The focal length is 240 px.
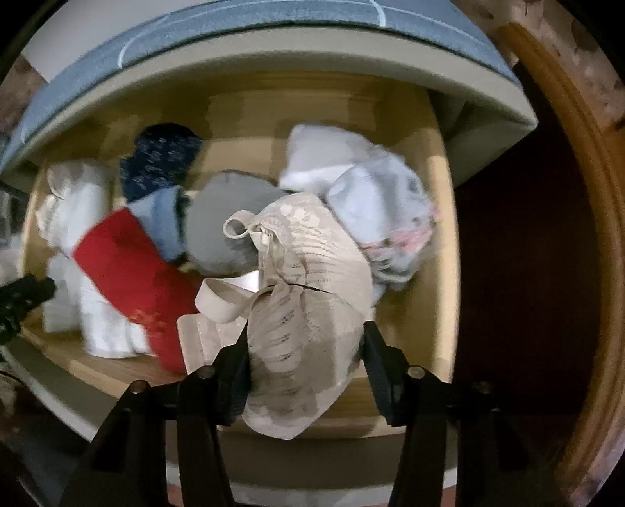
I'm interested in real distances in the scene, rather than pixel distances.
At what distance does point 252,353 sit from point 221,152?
0.198m

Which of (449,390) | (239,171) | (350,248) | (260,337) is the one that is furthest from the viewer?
(239,171)

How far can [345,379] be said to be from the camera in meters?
0.092

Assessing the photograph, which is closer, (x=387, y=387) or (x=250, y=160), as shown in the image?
(x=387, y=387)

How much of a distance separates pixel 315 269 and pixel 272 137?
16.4 centimetres

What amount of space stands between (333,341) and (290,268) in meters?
0.038

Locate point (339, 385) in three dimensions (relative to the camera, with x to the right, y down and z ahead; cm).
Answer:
(1.1, 4.7, 8.9)

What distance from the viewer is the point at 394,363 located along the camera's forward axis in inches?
3.28

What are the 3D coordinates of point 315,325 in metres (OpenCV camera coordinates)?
(0.001, 0.023, 0.094)

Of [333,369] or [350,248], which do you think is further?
[350,248]

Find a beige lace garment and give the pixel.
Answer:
[309, 312]

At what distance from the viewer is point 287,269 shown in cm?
10.8

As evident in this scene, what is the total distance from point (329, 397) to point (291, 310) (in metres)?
0.039

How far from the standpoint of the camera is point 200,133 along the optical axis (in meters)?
0.207

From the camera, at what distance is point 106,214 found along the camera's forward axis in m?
0.196

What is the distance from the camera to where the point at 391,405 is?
0.067 metres

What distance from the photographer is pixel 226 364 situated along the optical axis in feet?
0.263

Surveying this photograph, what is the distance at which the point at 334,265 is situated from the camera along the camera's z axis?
11.4 centimetres
